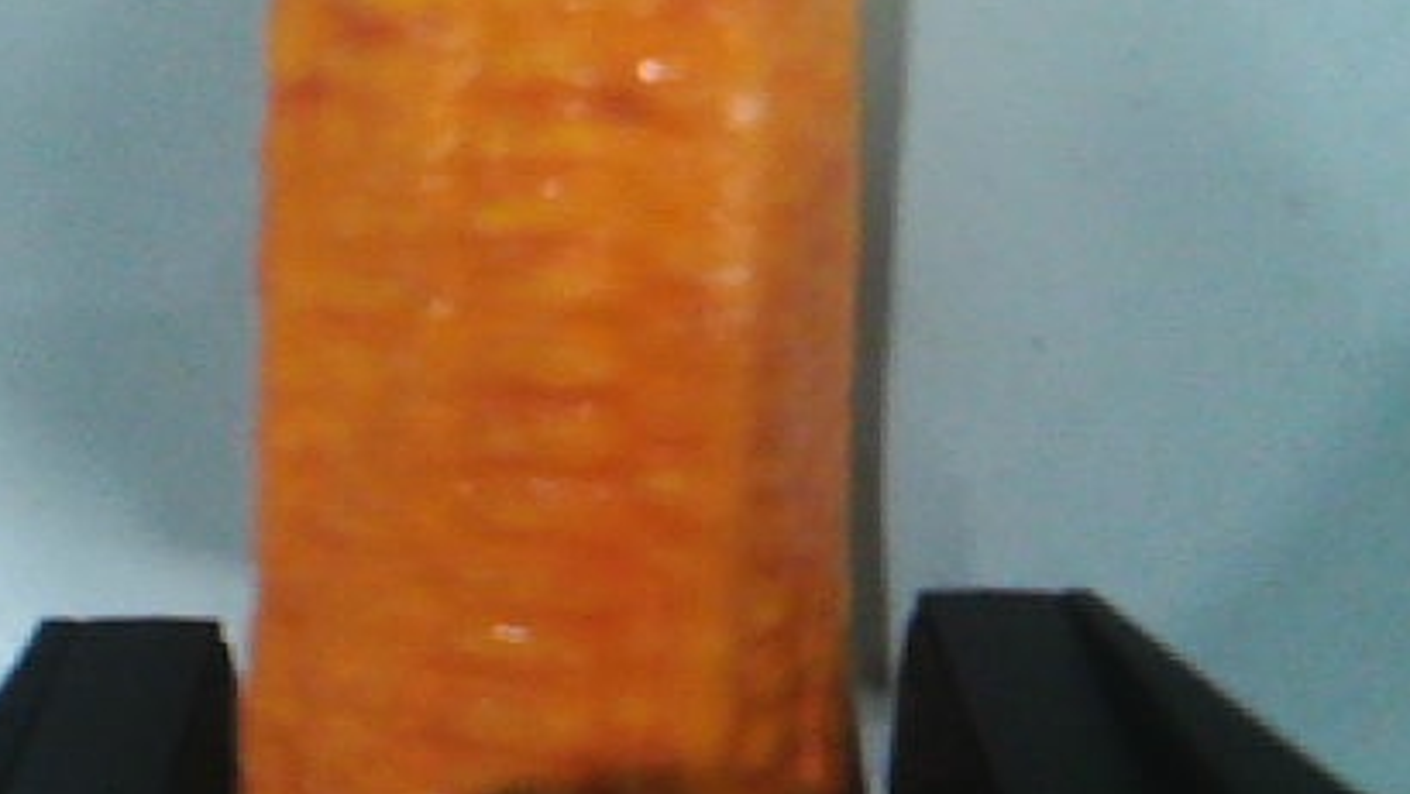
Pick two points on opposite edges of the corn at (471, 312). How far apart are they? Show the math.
Real size ≈ 3.6 cm
Endpoints: (263, 312), (854, 312)
Apparent size = 854 - 263 = 591 px
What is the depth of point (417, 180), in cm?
9.2
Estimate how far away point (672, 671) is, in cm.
9.4
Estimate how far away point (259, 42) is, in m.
0.138
